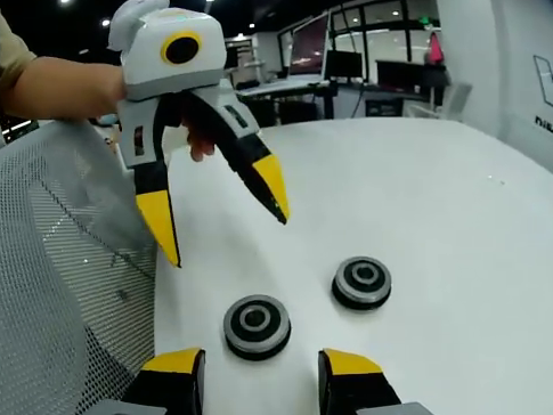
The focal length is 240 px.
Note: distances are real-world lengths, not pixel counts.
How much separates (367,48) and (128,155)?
426.7 centimetres

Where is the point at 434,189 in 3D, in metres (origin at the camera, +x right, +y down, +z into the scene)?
(0.232, -0.031, 0.299)

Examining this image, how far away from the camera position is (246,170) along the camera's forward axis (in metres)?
0.173

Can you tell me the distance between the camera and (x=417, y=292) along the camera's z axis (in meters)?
0.163

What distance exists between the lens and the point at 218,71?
6.22 inches

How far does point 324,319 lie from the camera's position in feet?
0.503

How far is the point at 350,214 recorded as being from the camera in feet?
0.847

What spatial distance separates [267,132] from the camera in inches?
22.54

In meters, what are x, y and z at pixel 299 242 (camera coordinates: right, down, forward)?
(0.022, 0.033, 0.225)

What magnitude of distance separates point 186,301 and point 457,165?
0.508 metres

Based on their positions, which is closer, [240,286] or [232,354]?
[232,354]

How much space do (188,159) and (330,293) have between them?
40.2cm

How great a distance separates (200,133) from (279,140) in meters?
0.326

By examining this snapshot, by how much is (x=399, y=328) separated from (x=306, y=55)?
843 millimetres

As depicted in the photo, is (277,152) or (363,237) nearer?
(363,237)

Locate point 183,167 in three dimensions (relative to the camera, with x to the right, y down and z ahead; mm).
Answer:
(-176, -80, 431)

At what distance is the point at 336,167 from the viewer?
368mm

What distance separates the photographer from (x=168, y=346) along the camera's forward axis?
0.452 feet

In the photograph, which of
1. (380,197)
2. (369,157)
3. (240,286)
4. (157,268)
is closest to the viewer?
(240,286)

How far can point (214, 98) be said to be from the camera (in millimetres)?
171

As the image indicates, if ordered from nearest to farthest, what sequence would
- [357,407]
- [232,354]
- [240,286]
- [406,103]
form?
[357,407], [232,354], [240,286], [406,103]

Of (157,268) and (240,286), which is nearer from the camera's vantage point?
(240,286)

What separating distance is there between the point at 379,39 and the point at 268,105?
2.164m
